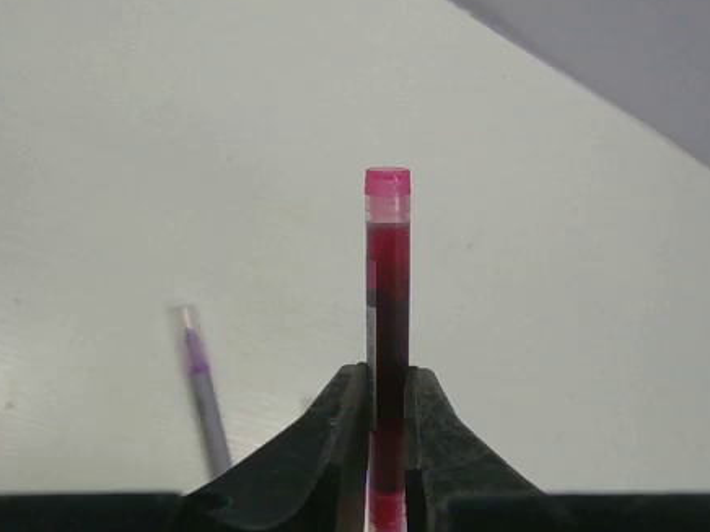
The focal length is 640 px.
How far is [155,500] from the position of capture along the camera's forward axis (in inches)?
1.38

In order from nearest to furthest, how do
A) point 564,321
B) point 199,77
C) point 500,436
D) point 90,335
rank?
point 90,335 → point 199,77 → point 500,436 → point 564,321

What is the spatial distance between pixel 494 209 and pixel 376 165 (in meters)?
0.10

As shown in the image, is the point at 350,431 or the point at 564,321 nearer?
the point at 350,431

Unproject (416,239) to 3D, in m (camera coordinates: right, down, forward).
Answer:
(0.044, -0.018, 0.450)

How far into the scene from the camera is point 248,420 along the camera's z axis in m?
0.37

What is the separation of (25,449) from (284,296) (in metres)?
0.16

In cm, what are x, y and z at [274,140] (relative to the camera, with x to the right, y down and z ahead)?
(-5.1, -8.0, 42.0)

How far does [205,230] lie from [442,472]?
323 mm

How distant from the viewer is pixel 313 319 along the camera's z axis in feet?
1.32

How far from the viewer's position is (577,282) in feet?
1.67

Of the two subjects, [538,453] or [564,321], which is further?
[564,321]

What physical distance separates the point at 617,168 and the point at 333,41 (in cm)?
28.4

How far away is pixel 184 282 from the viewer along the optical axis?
37.4cm

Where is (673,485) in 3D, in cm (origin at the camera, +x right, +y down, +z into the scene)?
(27.0, 18.6, 50.6)

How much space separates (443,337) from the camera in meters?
0.44

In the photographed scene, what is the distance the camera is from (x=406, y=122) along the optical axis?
471 millimetres

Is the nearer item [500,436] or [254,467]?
[254,467]

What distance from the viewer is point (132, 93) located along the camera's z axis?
0.39m

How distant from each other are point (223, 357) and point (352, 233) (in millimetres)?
119

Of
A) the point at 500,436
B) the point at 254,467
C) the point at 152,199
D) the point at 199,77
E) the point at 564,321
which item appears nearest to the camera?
the point at 254,467

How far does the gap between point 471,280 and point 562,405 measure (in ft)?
0.40

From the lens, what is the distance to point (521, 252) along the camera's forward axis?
0.49m
